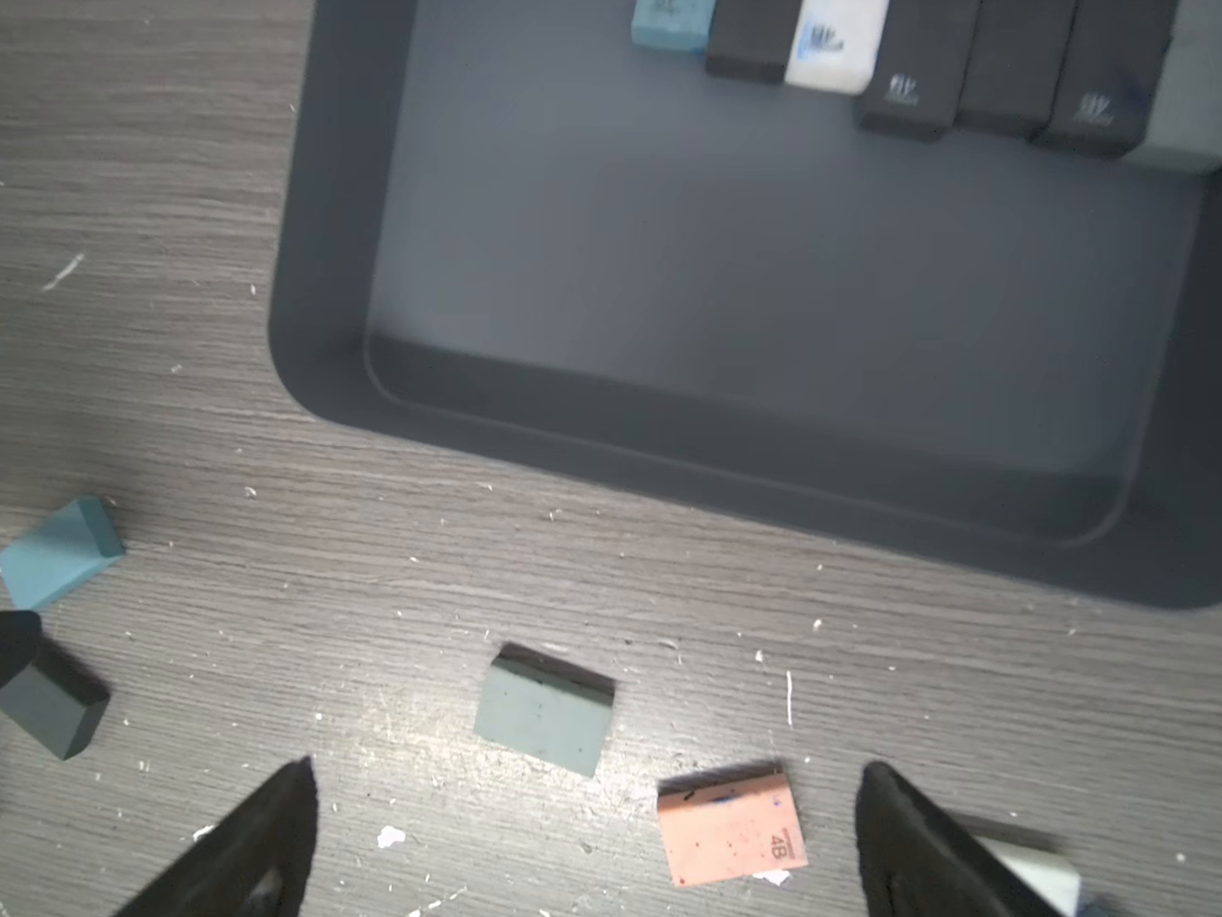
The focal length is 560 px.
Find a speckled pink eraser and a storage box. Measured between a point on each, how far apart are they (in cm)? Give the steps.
Speckled pink eraser: at (732, 826), depth ≈ 18.1 cm
Storage box: at (1207, 537), depth ≈ 14.6 cm
Offset across the image ≈ 14.8 cm
Depth offset = 18.1 - 14.6 = 3.5 cm
Total distance = √(offset across the image² + depth offset²) = √(14.8² + 3.5²) = 15.2 cm
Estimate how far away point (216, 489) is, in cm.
21.8
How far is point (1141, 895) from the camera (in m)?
0.172
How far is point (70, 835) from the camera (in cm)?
23.3
